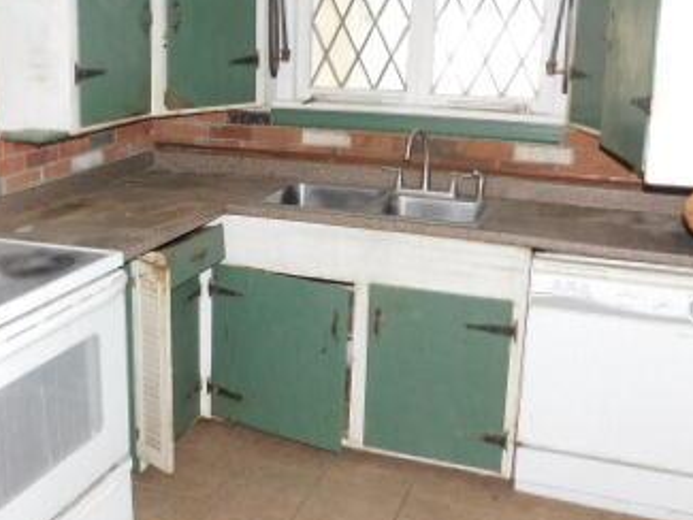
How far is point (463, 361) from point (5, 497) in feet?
5.02

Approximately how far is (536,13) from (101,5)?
1553 mm

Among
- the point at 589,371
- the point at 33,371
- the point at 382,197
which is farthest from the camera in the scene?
the point at 382,197

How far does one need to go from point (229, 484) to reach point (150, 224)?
912 millimetres

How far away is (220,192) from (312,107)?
20.9 inches

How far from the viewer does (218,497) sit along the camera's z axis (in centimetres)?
290

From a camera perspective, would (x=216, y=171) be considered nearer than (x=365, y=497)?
No

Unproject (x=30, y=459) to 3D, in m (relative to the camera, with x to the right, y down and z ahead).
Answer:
(-0.77, 0.49, 2.11)

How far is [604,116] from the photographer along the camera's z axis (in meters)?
2.76

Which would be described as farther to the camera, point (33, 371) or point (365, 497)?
point (365, 497)

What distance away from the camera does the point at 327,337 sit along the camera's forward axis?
3.06m

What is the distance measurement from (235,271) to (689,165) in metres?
1.51

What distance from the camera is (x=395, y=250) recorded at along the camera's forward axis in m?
2.96

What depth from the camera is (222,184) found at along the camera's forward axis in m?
3.45

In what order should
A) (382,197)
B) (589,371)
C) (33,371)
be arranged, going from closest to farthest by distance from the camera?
1. (33,371)
2. (589,371)
3. (382,197)

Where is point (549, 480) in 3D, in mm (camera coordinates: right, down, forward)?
(638, 704, 3010)

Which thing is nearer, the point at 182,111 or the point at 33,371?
the point at 33,371

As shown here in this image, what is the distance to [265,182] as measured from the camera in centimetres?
352

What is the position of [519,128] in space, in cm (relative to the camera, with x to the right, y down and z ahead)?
(61, -47, 328)

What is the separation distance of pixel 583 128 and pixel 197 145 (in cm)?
153

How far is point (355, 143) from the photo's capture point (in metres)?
3.51

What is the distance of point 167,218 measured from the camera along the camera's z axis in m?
2.88

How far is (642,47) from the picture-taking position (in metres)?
2.39
